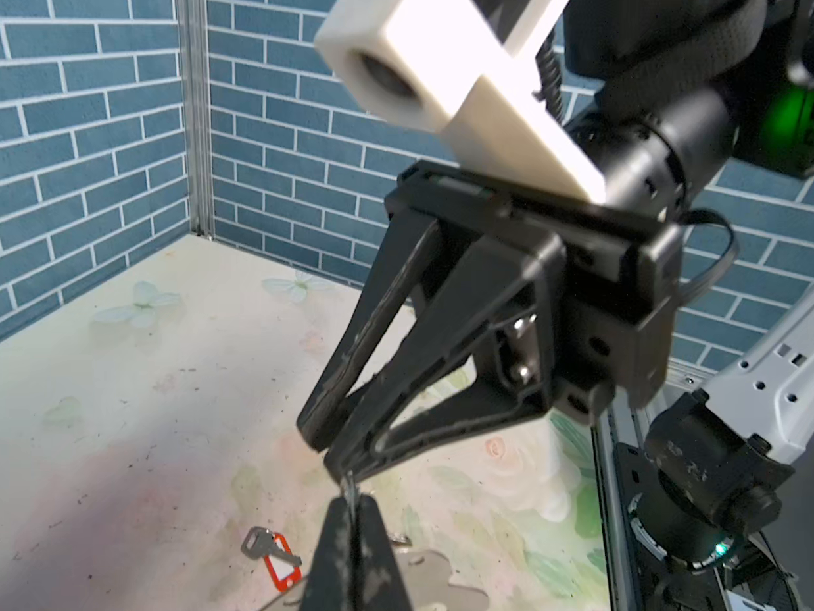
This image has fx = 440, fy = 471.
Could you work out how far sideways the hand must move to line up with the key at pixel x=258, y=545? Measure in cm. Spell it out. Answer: Eight centimetres left.
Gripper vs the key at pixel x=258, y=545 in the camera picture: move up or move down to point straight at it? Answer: Down.
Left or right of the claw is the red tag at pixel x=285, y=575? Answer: Left.
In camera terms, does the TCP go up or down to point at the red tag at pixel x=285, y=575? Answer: Down.
